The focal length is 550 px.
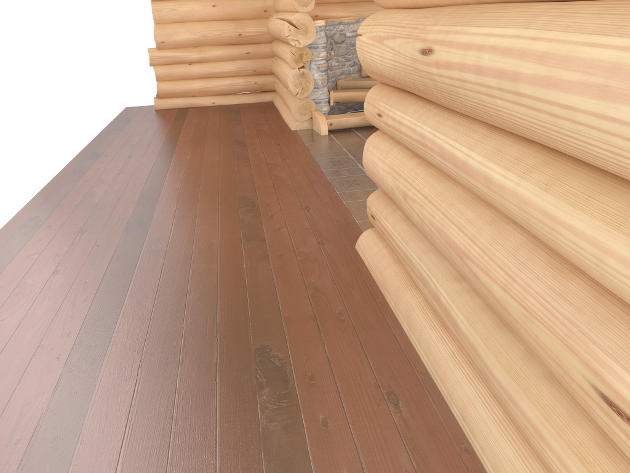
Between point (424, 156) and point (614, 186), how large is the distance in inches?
50.7

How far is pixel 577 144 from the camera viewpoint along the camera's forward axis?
145cm

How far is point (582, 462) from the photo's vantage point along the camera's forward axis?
1.60 metres

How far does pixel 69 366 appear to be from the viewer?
2835 millimetres

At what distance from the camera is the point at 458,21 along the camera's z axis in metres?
2.18

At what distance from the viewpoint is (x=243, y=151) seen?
7096mm

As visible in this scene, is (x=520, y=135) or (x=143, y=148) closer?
(x=520, y=135)

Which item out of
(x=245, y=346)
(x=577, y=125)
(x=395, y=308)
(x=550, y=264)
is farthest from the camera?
(x=395, y=308)

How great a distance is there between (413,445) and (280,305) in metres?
1.33

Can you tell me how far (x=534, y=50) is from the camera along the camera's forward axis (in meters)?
1.59

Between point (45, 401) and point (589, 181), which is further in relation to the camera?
point (45, 401)

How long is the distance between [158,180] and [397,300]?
374cm

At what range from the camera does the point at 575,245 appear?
4.91 ft

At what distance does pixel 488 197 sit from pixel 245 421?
4.57ft

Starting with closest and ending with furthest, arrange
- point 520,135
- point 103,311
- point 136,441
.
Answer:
point 520,135 → point 136,441 → point 103,311

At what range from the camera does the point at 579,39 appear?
1.41 meters

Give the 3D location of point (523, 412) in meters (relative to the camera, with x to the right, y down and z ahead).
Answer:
(0.72, 0.61, 1.89)

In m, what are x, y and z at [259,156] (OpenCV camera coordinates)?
(-0.69, -0.99, 6.78)

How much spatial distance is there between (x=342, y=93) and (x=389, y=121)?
5.31 metres

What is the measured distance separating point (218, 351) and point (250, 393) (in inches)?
16.4

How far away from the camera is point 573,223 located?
4.96 ft

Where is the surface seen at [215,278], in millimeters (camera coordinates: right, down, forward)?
(-679, 282, 3705)

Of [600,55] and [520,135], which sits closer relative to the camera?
[600,55]
